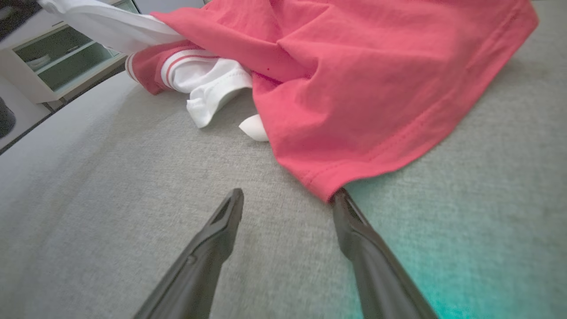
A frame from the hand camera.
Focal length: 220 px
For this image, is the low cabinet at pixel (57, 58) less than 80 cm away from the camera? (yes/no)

No

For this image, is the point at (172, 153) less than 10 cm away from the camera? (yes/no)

No

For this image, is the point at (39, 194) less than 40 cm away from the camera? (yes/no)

Yes

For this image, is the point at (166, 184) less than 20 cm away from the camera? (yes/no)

Yes

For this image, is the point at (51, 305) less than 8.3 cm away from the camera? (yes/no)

No

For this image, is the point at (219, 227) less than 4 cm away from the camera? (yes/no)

No

